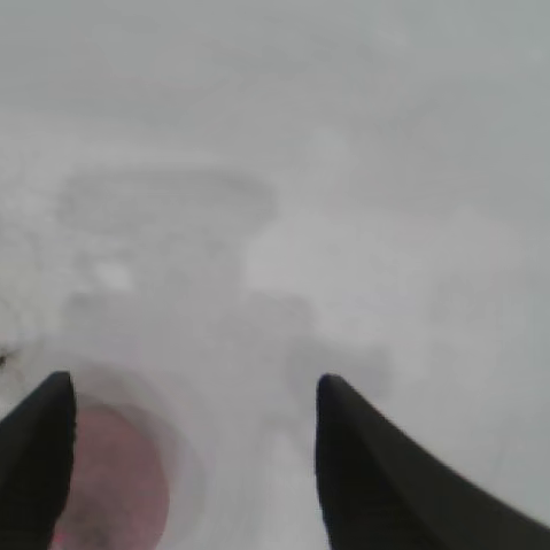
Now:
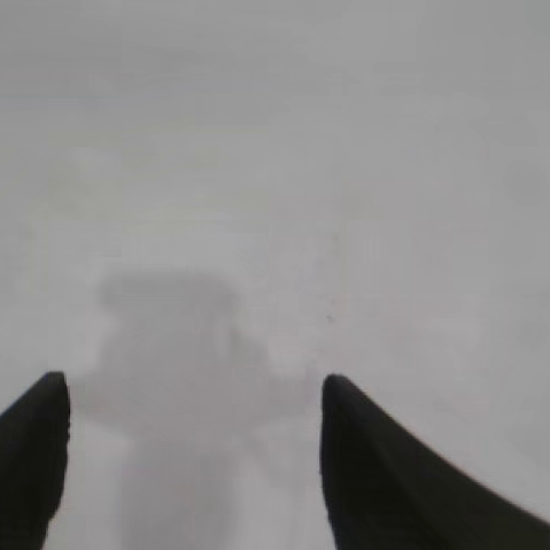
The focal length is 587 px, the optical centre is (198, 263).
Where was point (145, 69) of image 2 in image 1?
[448, 28]
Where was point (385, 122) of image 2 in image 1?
out of view
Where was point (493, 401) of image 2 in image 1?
out of view
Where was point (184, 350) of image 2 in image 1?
hidden
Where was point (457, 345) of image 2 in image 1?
out of view
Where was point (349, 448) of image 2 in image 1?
on the gripper
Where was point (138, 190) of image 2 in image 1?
[390, 221]
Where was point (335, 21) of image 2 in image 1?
out of view
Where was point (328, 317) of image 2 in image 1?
out of view
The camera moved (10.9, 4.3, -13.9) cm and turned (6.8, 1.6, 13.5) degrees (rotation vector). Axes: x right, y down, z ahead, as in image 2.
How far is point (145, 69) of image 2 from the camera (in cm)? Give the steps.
Match in image 1: (448, 28)
Lens distortion: small
With the camera's turn undone = (448, 28) rotated by (-6.8, -1.6, -13.5) degrees = (368, 60)
Shift in x = 368 − 145 = 223 px
Pixels from centre = 368 − 198 = 170 px
Depth = (focal length × move right − pixels from centre × move ahead) / shift = (587 × 10.9 − 170 × (-13.9)) / 223 = (6398.3 − (-2363)) / 223 = 8761.3 / 223 = 39.3 cm
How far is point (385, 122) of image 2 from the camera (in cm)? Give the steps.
Match in image 1: out of view, so can't triangulate
Depth by eye ≈ 40.4 cm
